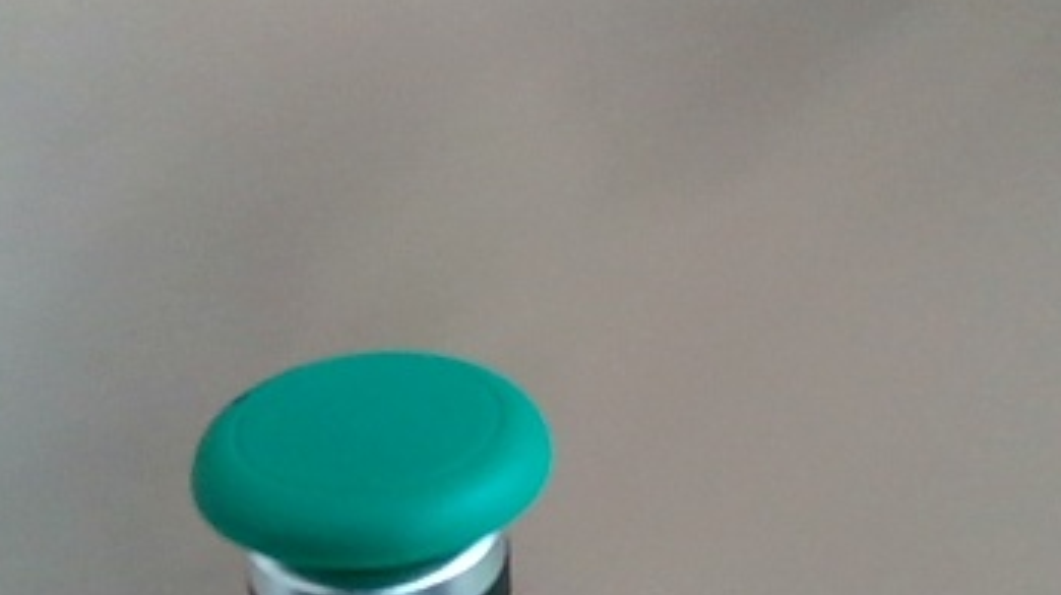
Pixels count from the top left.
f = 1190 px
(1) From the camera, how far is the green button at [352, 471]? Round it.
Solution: 0.12 metres
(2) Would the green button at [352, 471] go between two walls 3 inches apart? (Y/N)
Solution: Y
